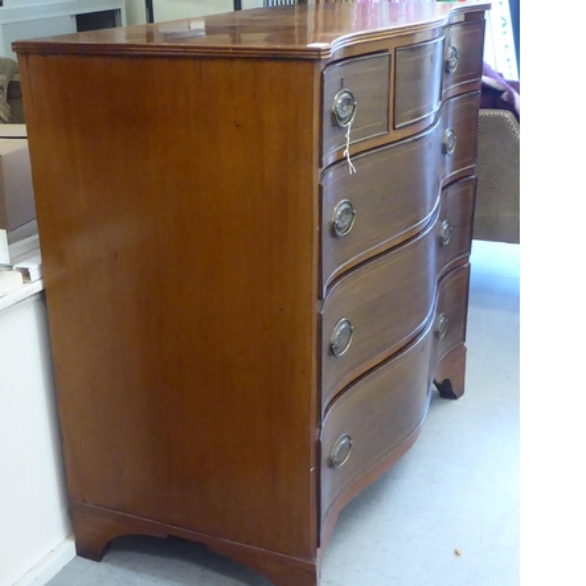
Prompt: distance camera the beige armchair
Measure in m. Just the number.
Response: 3.78

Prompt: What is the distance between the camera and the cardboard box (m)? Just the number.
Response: 2.52

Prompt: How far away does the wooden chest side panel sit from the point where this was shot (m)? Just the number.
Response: 2.32

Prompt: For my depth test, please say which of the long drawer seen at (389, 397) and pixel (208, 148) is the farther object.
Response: long drawer seen at (389, 397)

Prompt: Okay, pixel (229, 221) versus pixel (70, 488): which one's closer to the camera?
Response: pixel (229, 221)

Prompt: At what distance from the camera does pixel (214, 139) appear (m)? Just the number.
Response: 2.19

